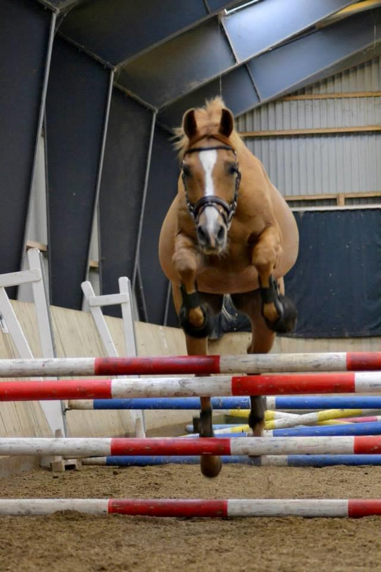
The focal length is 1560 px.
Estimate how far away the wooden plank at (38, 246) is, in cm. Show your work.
Endpoints: (25, 244), (47, 248)
Physical span ~ 27.8 cm
Span in the image = sqrt((47 - 25)**2 + (248 - 244)**2) = 22 px
Depth = focal length * physical span / span in the image = 1560 * 27.8 / 22 = 1971.3 cm
